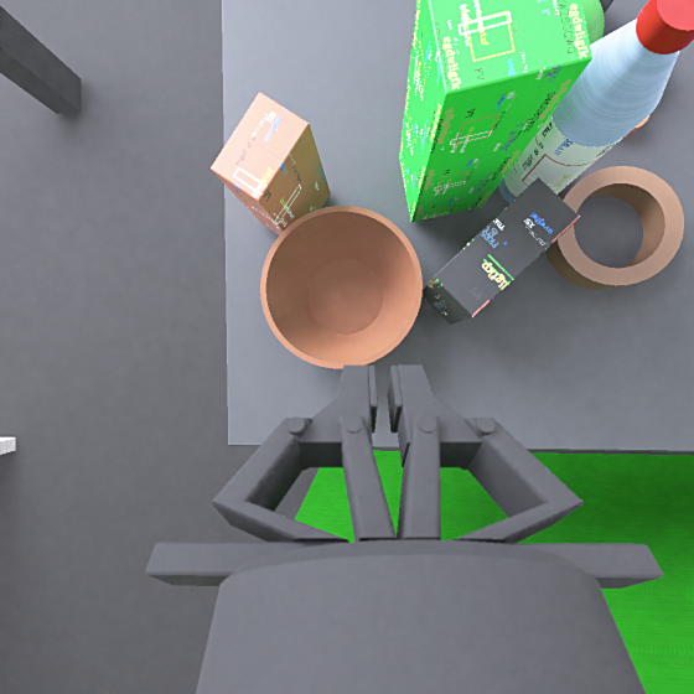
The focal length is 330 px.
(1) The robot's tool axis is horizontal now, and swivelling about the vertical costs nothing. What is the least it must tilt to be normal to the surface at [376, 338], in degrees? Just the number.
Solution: 31
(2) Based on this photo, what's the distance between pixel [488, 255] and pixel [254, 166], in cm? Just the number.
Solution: 18.5
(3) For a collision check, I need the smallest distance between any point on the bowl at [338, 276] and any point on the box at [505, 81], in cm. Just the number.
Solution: 3.0
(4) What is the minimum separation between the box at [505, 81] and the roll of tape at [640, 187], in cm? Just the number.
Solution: 6.2
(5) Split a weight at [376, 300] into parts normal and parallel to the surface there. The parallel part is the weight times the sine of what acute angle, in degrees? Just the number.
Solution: 1
